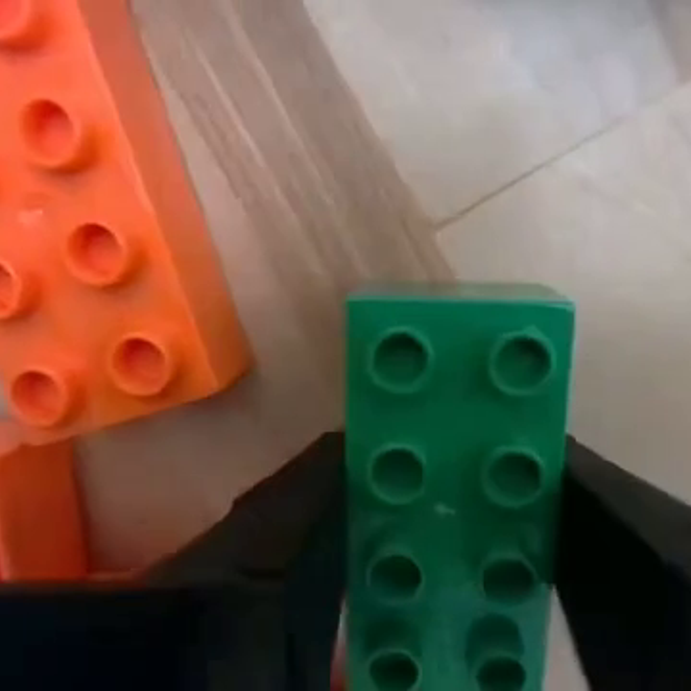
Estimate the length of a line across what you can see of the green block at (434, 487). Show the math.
True span: about 2.9 cm
Opposite edges: (349, 486), (560, 489)
Span in the image = sqrt((560 - 349)^2 + (489 - 486)^2) = 211 px
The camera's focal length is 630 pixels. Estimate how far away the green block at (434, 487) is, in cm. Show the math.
Distance = focal length * true span / span in the image = 630 * 2.9 / 211 = 8.7 cm
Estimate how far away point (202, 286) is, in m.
0.089
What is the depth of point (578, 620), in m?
0.085
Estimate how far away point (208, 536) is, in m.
0.067
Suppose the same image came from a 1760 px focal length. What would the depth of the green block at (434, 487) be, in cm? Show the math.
Distance = focal length * true span / span in the image = 1760 * 2.9 / 211 = 24.2 cm
